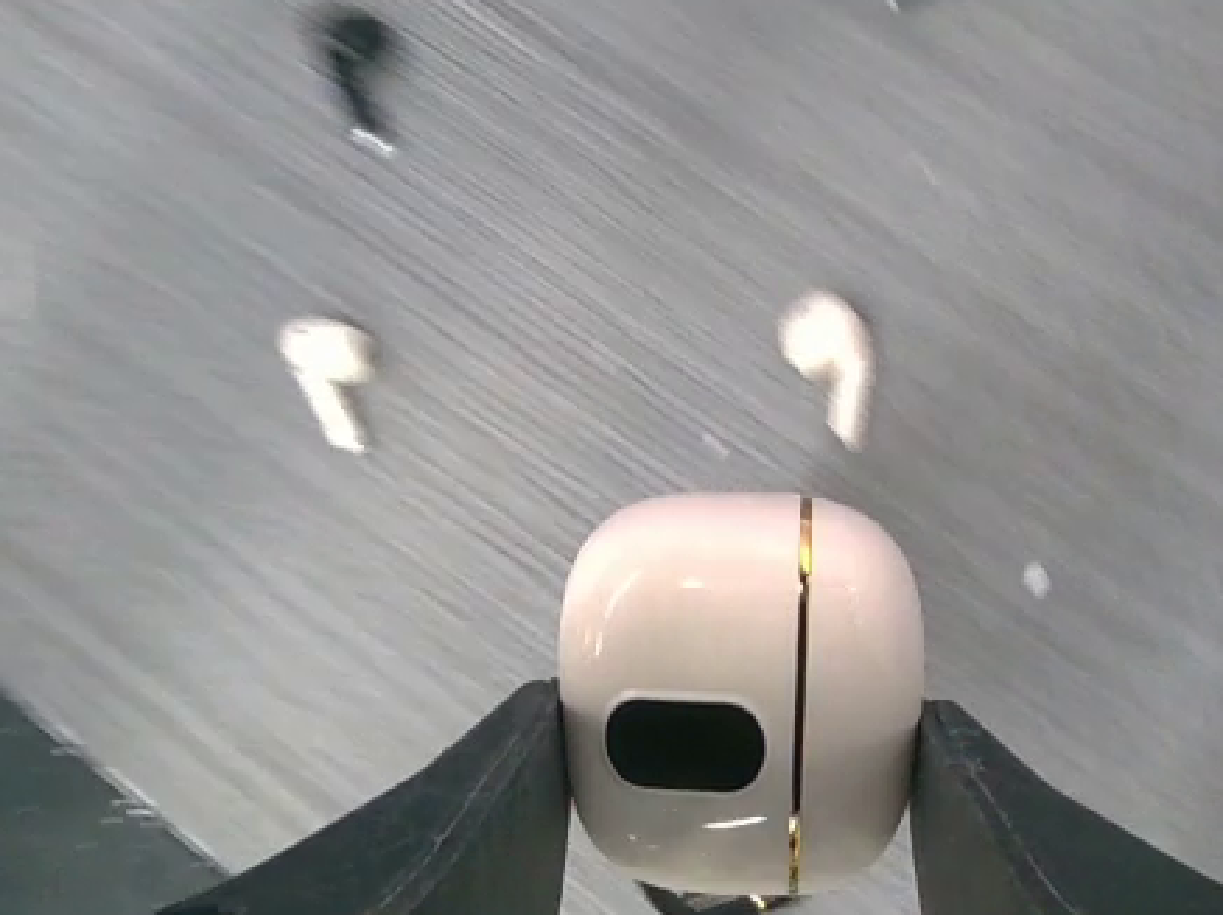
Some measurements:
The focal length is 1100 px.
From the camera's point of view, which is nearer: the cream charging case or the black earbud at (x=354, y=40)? the cream charging case
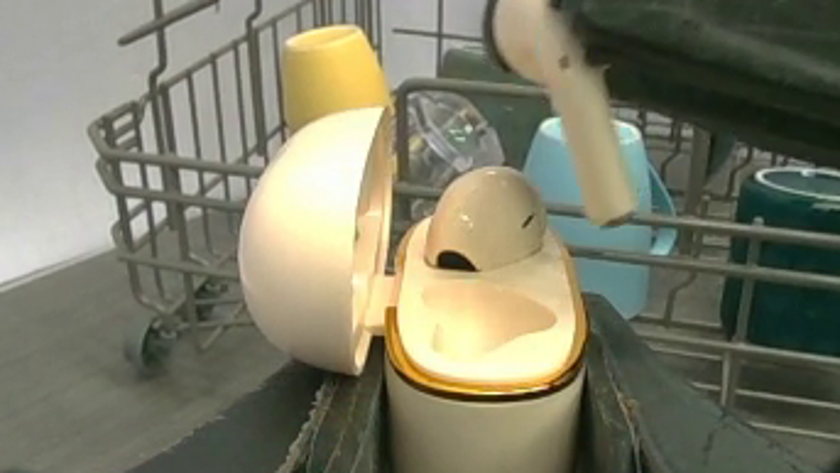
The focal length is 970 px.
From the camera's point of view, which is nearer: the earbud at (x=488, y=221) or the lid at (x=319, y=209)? the lid
